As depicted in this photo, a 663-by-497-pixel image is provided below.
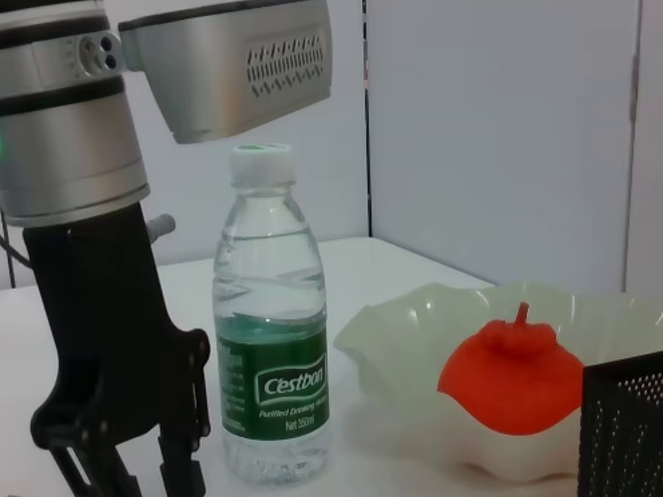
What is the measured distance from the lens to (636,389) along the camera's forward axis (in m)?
0.305

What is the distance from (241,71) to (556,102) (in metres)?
0.412

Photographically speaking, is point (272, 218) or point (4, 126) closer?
point (4, 126)

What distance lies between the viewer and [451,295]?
1.852ft

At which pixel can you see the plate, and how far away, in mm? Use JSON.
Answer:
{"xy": [436, 325], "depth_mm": 556}

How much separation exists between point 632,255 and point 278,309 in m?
0.317

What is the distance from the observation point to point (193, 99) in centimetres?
29.7

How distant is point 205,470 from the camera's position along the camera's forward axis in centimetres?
44.9

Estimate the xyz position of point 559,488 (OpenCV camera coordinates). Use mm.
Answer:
(118, 124, 421)

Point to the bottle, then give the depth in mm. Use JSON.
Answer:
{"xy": [272, 365], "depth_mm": 410}

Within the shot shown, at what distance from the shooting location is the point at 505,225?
73.2 cm

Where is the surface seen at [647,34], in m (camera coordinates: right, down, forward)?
(0.216, -0.147, 0.557)

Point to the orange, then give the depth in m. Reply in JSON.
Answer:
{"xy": [513, 372], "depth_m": 0.434}

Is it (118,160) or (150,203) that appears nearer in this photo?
(118,160)

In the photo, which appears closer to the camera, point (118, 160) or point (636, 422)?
point (636, 422)

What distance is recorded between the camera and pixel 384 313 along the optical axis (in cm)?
53.3

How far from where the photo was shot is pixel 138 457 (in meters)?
0.467

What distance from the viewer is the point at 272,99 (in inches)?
12.39

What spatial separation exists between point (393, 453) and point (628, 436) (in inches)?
7.96

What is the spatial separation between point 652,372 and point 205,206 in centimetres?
63.1
